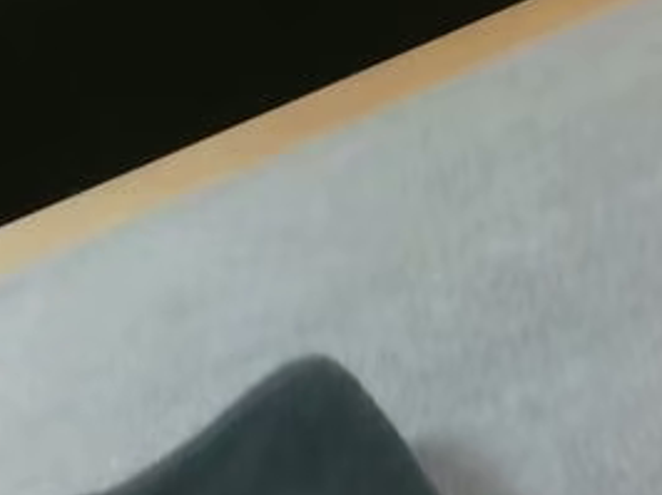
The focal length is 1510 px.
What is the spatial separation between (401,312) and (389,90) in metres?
0.175

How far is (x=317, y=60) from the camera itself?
48.69 inches

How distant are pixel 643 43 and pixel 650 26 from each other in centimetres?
1.4

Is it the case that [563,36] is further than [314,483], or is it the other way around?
[563,36]

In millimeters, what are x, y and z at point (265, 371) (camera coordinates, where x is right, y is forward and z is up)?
(-28, 640, -52)

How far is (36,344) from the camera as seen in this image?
732 millimetres

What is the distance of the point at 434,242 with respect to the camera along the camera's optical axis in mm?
655

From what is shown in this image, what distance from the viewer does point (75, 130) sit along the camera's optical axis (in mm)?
1263

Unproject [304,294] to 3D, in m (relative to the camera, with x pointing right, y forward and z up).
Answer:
(-0.012, 0.668, -0.021)

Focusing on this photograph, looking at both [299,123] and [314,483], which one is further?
[299,123]

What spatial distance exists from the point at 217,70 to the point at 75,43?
0.112 m

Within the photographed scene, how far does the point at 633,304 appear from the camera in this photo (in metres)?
0.571

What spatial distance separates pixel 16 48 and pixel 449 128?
588 millimetres

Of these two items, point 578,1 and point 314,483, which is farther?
point 578,1

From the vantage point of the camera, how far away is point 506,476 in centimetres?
53.3

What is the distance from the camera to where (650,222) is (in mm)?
602

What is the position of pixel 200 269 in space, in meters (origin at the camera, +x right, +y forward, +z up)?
(-0.062, 0.721, -0.011)

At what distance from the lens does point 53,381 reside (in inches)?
27.61

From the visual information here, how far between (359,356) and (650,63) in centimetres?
19.6

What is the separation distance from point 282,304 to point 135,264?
0.108 meters

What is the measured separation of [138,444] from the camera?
2.099 ft
